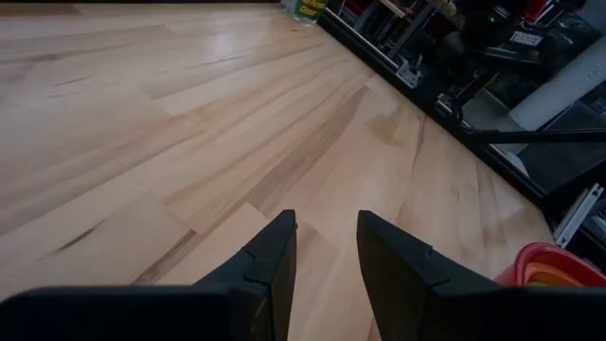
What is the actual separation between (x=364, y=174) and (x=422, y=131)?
0.898ft

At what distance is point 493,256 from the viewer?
16.03 inches

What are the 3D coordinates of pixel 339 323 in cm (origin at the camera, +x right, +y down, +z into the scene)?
(2.5, 10.7, 21.9)

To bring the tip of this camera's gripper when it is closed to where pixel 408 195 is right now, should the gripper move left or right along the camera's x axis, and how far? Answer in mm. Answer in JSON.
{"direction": "right", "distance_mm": 122}

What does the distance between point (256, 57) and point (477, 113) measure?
446.6cm

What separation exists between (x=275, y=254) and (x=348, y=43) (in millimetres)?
677

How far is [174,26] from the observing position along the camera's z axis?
1.163ft

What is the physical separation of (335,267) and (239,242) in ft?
0.27

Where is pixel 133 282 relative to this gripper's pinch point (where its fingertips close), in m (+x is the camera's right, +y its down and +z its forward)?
(-0.105, 0.041, 0.058)

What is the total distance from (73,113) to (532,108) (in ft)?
17.22

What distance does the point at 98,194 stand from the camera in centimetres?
18.8

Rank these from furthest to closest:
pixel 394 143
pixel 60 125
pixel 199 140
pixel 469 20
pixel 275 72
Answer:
pixel 469 20
pixel 394 143
pixel 275 72
pixel 199 140
pixel 60 125

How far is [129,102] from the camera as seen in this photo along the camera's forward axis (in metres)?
0.25

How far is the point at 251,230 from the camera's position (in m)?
0.23

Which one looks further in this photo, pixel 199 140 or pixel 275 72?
pixel 275 72

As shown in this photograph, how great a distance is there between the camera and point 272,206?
0.844ft

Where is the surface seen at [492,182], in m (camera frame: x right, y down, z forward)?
(0.374, 0.017, 0.607)

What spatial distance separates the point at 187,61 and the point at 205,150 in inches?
5.05

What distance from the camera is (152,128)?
243mm

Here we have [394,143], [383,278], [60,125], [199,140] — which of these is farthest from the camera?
[394,143]

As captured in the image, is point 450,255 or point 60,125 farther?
point 450,255

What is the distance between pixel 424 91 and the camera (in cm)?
65.6

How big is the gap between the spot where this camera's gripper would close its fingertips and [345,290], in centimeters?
15.2

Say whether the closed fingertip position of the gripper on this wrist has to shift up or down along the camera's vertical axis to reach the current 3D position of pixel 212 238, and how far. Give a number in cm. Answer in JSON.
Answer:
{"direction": "down", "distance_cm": 2.5}

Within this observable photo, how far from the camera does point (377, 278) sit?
0.09 meters

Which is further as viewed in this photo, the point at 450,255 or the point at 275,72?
the point at 275,72

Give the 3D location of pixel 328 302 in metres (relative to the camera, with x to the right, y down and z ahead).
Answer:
(0.017, 0.095, 0.225)
